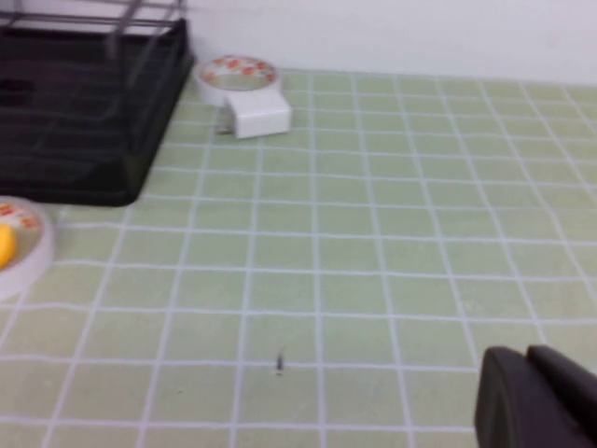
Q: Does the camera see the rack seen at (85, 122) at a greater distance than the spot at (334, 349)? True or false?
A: True.
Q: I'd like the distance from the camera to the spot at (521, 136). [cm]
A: 55.5
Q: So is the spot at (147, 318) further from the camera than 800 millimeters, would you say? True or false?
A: False.
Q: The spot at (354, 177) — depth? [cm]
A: 48.6
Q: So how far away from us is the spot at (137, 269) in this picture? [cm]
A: 38.8
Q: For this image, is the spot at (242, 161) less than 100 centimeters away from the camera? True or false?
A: True.
